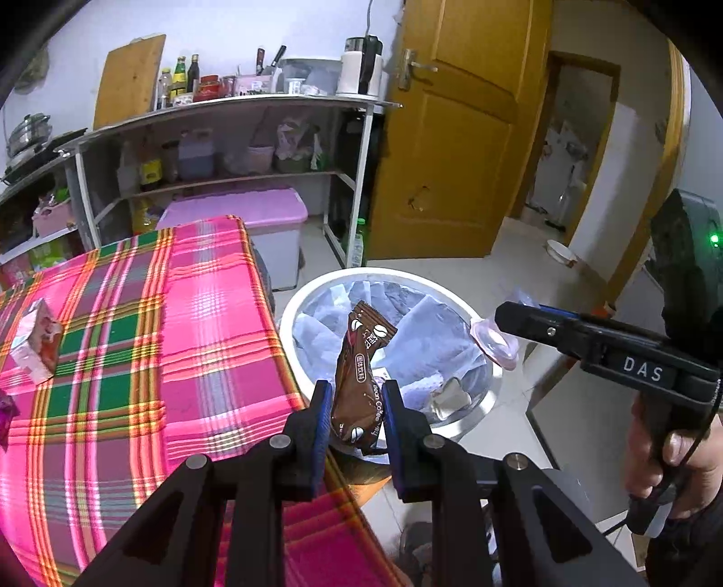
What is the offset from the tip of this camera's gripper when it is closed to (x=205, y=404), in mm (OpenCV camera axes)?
(-109, 29, 40)

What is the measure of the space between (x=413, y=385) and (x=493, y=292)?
3.736 feet

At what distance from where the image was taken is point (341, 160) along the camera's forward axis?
1099mm

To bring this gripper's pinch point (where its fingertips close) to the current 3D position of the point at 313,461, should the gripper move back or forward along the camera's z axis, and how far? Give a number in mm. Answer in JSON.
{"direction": "back", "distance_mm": 55}

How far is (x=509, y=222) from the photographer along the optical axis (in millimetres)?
2260

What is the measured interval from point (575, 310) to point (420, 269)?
1041 millimetres

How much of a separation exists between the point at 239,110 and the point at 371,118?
0.64 meters

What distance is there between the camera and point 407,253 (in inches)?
52.30

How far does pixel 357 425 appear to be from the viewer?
0.10 m

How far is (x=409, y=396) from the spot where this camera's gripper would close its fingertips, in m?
0.22

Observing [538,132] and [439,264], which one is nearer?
[439,264]

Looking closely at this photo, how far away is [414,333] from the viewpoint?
40.1cm

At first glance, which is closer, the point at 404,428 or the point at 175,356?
the point at 404,428

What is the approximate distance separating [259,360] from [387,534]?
563 mm

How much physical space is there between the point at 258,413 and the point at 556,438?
2.909 ft

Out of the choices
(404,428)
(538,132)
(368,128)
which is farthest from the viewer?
(538,132)

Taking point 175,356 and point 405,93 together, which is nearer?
point 175,356

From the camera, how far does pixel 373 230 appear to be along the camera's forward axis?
1.18m

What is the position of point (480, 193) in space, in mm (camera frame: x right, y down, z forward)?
(625, -629, 1224)

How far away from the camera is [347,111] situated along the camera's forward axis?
1021 mm

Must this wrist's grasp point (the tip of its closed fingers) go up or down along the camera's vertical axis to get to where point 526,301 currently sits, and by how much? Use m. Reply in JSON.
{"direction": "up", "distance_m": 0.044}

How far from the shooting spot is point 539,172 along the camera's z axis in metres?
2.14

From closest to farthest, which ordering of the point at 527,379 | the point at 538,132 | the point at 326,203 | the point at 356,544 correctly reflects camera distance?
the point at 356,544
the point at 527,379
the point at 326,203
the point at 538,132

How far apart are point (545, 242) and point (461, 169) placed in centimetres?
161.9

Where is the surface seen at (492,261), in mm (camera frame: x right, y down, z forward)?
(817, -331, 1535)

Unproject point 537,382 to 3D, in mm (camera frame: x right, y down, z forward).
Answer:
(667, 249, 859)

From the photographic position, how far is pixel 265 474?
0.208ft
